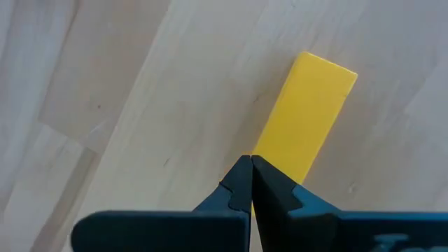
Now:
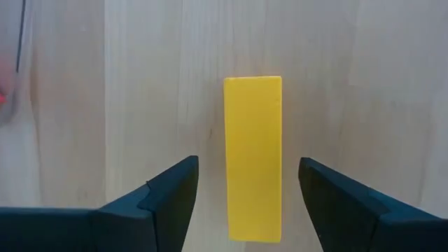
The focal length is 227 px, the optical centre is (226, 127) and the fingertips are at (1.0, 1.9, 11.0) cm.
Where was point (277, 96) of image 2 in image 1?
[345, 92]
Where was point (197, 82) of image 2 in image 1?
[268, 45]
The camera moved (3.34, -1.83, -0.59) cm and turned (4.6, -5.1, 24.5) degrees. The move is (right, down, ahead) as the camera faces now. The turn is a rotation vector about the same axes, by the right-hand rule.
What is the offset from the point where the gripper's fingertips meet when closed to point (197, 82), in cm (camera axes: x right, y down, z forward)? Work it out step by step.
Match in image 1: (268, 45)
Lens distortion: small
Corrected for the turn = (268, 45) rotated by (-4.6, 5.1, -24.5) degrees = (253, 50)
Shift in x = 253 − 197 = 56 px
Pixels from centre = 253 − 226 = 27 px
Depth = (focal length × move right − pixels from centre × move ahead) ÷ shift = (227 × 3.34 − 27 × (-0.59)) ÷ 56 = (758.18 − (-15.93)) ÷ 56 = 774.11 ÷ 56 = 13.8 cm
Right of the camera = (x − centre x) × depth ÷ focal length = (197 − 226) × 13.8 ÷ 227 = -1.8 cm
Down from the camera = (y − centre y) × depth ÷ focal length = (82 − 127) × 13.8 ÷ 227 = -2.7 cm
From the fingertips = (right, down, depth) − fingertips = (-1.8, -2.7, 13.8) − (1.0, 1.9, 11.0) = (-2.8, -4.6, 2.8) cm
Would closing now pinch that exact spot? no
